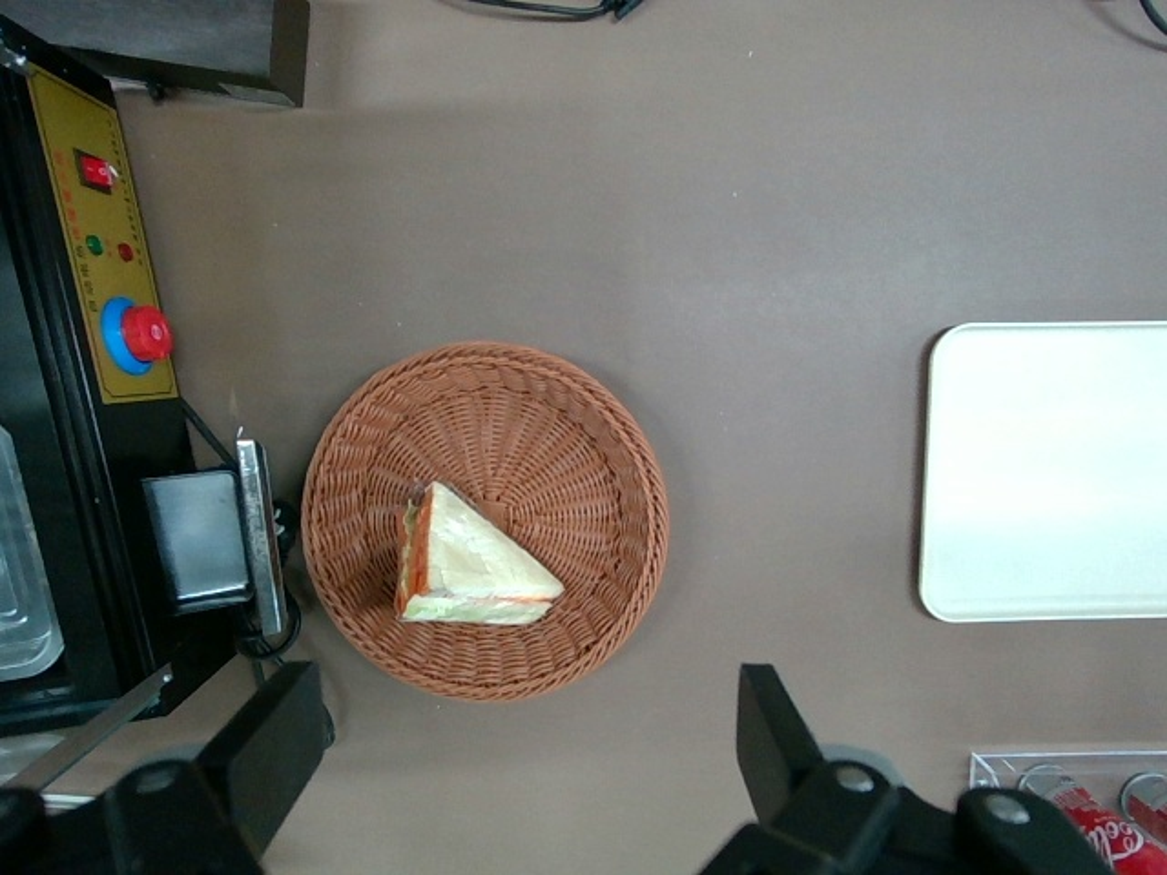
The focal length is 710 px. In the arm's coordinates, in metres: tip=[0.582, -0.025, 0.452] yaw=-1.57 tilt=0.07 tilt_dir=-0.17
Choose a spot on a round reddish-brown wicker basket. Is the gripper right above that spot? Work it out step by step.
Round reddish-brown wicker basket: at (549, 420)
Spot straight below the gripper: (565, 460)
Offset right in the image ≈ -0.012 m
Offset up in the image ≈ 0.034 m
Image right, in the arm's axes = (cos(yaw), sin(yaw)) = (cos(-1.57), sin(-1.57)) = (0.001, -1.000)
Image up, in the arm's axes = (-sin(yaw), cos(yaw)) = (1.000, 0.001)
Move = offset right × image right + offset up × image up = -0.012 × (0.001, -1.000) + 0.034 × (1.000, 0.001) = (0.034, 0.012) m
Goal = tip + move = (0.582, -0.025) + (0.034, 0.012) = (0.616, -0.013) m
Distance to move = √(0.034² + 0.012²) = 0.036 m
Lined up (within 0.02 m)? 0.036 ≥ 0.02, so no
